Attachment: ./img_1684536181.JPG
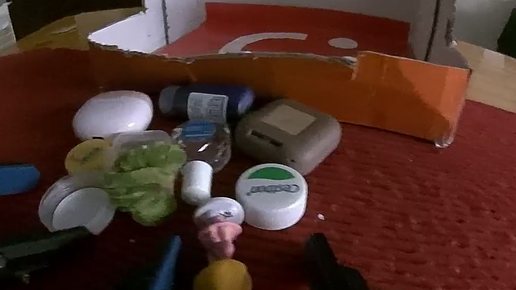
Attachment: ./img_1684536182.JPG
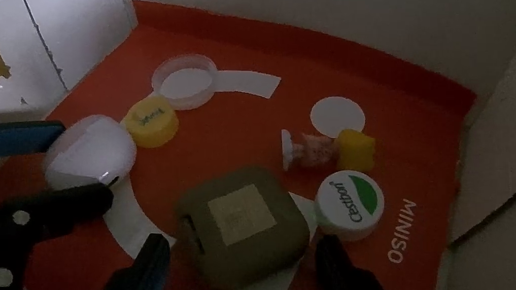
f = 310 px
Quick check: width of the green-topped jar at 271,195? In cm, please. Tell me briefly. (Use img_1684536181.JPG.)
Roughly 3.1 cm.
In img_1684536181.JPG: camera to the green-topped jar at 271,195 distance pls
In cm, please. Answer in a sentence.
The camera is 13.4 cm from the green-topped jar at 271,195.
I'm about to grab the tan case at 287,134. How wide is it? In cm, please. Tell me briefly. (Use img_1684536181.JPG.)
Around 5.2 cm across.
